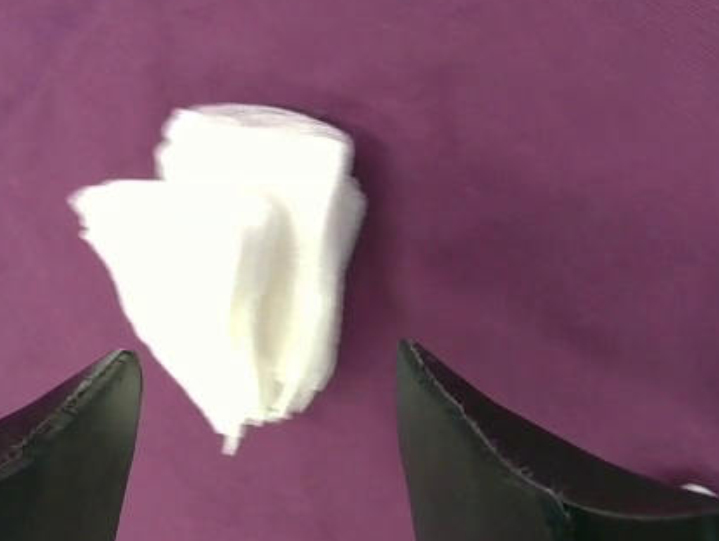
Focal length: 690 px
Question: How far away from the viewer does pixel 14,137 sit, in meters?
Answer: about 0.243 m

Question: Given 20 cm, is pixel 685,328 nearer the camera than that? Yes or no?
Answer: yes

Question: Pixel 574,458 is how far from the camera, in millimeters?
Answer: about 87 mm

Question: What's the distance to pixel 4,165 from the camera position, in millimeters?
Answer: about 251 mm

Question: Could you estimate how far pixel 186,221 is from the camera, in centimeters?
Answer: about 16.7 cm

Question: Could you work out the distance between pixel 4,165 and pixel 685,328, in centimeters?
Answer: about 23.4 cm

